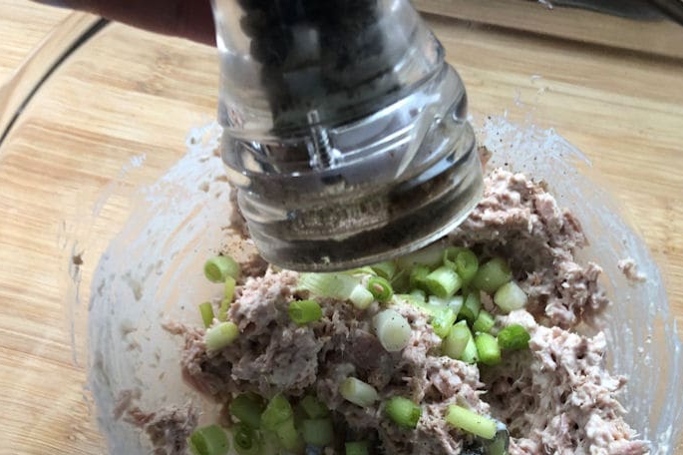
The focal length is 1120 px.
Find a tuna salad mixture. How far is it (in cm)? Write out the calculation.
Position in the image: (420, 381)
Endpoints: (125, 397), (623, 377)
Apparent span = √((623 − 125)² + (397 − 377)²) = 498 px
Physical span ≈ 13.3 cm
Depth = focal length × physical span ÷ apparent span = 1120 × 13.3 ÷ 498 = 29.9 cm
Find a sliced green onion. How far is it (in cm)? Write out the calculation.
Position in the image: (328, 284)
Endpoints: (297, 282), (356, 286)
Apparent span = √((356 − 297)² + (286 − 282)²) = 59 px
Physical span ≈ 1.6 cm
Depth = focal length × physical span ÷ apparent span = 1120 × 1.6 ÷ 59 = 30.4 cm
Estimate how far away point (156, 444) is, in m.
0.30
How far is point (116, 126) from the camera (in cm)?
31.5
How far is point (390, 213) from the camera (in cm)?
23.8
